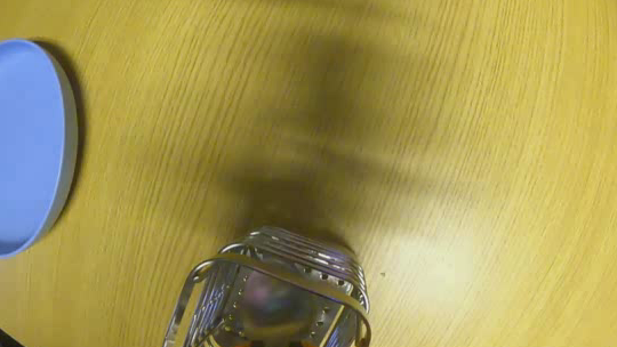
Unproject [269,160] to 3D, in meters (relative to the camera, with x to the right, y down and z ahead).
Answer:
(-0.024, -0.010, 0.233)

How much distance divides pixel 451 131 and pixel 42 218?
0.962 ft

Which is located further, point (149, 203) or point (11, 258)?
point (11, 258)

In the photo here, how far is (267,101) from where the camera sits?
0.762 feet

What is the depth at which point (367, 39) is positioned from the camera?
224 mm

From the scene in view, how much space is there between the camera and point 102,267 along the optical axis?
0.252 metres

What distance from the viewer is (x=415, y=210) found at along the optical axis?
221 mm

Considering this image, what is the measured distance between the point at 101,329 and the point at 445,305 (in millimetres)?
273

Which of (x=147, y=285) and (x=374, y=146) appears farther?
(x=147, y=285)

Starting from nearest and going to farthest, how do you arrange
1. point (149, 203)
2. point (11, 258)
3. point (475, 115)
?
point (475, 115) < point (149, 203) < point (11, 258)

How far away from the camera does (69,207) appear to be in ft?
0.837

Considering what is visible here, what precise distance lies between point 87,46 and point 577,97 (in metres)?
0.368

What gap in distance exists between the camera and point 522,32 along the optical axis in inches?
8.19

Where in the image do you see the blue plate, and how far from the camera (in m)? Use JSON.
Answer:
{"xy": [7, 146], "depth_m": 0.256}

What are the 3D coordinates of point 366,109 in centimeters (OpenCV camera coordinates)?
(3.5, -4.5, 22.4)

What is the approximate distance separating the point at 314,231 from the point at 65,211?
20.1cm

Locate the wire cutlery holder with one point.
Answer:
(262, 305)

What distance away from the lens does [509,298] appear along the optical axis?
0.212 metres

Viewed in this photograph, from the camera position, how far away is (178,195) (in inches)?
9.50
